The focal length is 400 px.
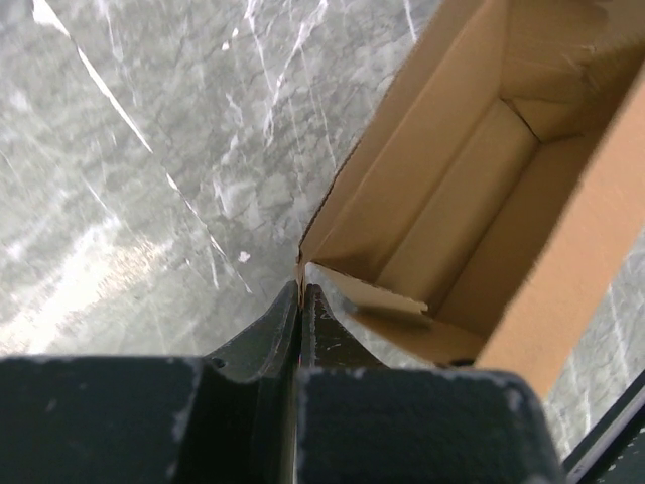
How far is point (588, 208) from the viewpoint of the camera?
0.494 ft

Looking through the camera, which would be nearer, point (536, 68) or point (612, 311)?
point (536, 68)

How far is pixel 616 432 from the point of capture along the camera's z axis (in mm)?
305

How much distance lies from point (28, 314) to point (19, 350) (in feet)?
0.059

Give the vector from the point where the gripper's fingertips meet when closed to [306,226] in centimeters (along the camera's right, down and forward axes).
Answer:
(-0.3, -2.9, 8.8)

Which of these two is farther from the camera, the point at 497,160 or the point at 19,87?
the point at 497,160

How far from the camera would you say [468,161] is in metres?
0.255

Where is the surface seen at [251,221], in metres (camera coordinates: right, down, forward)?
(-0.040, -0.013, 0.227)

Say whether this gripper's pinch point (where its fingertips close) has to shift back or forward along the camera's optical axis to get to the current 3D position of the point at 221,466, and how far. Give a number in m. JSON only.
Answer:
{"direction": "back", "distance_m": 0.104}

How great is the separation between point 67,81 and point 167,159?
6.3 centimetres

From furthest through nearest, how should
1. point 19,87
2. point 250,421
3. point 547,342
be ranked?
point 19,87 → point 547,342 → point 250,421

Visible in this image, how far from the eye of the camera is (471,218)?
10.00 inches

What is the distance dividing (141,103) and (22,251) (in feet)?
0.317

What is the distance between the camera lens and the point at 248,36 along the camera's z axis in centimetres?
23.0

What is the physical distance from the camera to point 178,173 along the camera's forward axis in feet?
0.710

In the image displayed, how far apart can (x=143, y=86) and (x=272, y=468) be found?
8.22 inches

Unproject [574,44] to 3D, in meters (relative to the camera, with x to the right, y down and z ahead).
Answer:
(0.131, -0.103, 0.201)

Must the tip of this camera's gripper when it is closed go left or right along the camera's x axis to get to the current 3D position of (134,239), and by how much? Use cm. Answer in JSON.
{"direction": "left", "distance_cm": 9.3}

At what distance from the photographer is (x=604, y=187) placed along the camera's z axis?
15.3cm

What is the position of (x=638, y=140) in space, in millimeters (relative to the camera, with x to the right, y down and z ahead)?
(128, -42, 157)

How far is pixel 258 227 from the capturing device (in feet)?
0.747

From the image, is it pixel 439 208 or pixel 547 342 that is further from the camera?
pixel 439 208

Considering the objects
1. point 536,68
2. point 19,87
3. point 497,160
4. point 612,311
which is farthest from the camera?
point 612,311

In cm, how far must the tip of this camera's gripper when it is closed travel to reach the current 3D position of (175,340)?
10.3

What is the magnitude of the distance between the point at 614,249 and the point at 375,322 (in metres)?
0.116

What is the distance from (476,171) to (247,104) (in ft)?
0.492

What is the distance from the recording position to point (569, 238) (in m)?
0.149
